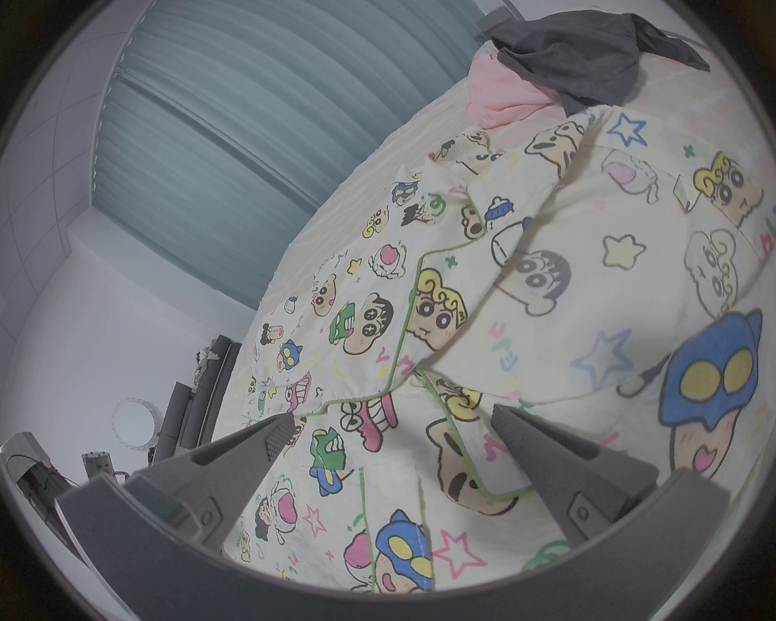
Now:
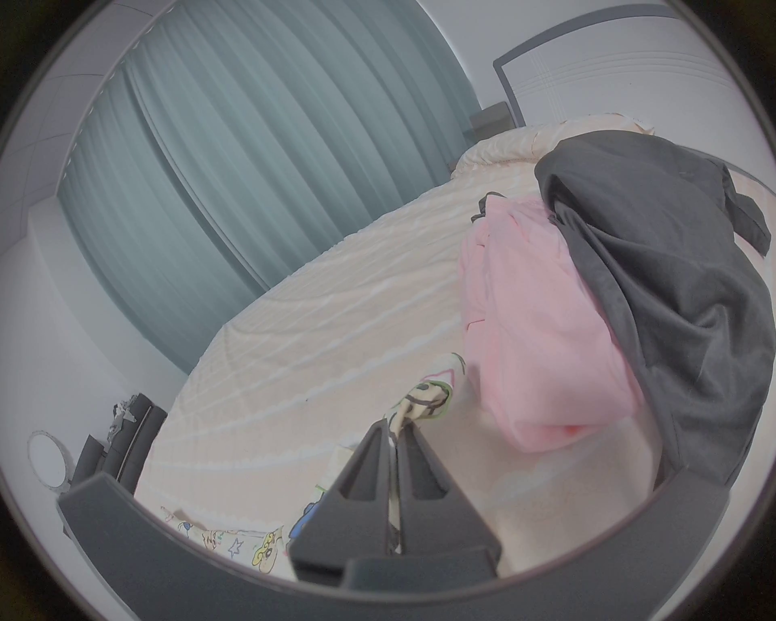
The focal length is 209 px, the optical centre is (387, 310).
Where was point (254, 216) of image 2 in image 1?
[295, 145]
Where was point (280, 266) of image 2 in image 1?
[325, 183]
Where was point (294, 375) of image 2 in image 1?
[371, 187]
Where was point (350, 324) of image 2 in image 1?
[404, 151]
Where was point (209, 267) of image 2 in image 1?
[263, 202]
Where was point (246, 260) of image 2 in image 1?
[296, 185]
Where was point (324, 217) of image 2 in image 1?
[359, 130]
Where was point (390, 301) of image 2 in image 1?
[428, 131]
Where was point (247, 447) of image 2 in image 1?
[344, 229]
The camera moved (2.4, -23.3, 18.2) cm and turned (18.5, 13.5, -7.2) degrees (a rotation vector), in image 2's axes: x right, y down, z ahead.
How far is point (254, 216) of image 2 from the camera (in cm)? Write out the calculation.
In image 1: (295, 145)
Lens distortion: too large to triangulate
Estimated depth ~ 102.9 cm
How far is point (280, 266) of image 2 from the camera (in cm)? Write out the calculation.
In image 1: (325, 183)
Lens distortion: too large to triangulate
Estimated depth ~ 121.6 cm
